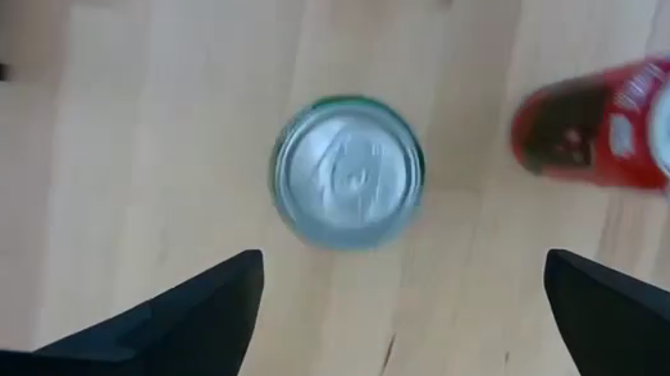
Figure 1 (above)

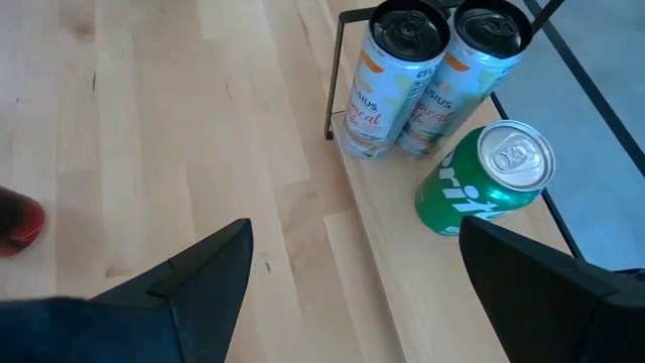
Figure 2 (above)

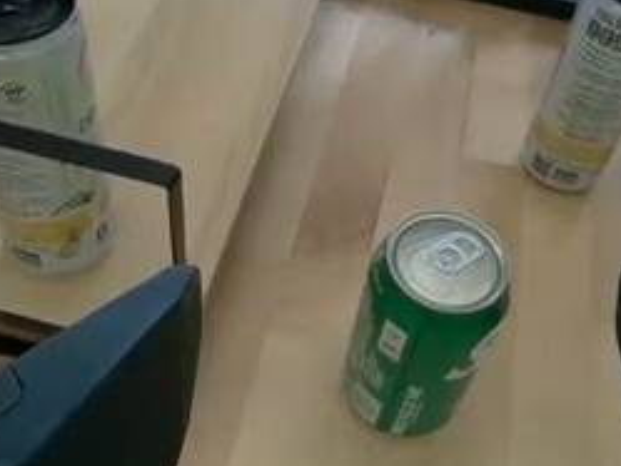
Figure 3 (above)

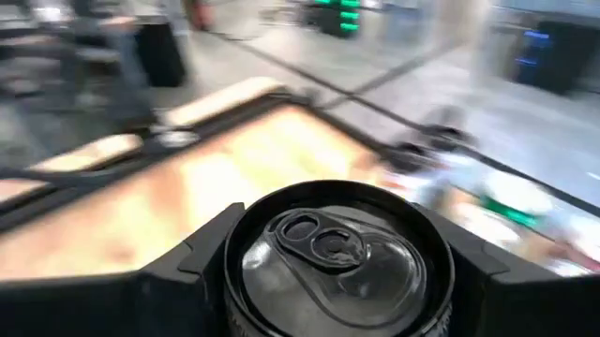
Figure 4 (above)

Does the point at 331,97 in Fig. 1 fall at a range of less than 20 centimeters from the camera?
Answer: no
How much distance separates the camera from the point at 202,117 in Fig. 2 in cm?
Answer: 40.5 centimeters
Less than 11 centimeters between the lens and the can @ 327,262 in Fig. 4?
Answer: yes
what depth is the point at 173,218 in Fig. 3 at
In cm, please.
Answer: 31.7 centimeters
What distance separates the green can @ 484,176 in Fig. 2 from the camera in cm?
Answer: 22.4 centimeters
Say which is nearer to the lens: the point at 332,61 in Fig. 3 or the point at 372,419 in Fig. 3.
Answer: the point at 372,419 in Fig. 3
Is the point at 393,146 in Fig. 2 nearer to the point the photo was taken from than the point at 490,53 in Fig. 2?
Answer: no
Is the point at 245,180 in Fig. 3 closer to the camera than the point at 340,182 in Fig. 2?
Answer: no
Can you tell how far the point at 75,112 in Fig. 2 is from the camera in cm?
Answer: 39.7 centimeters
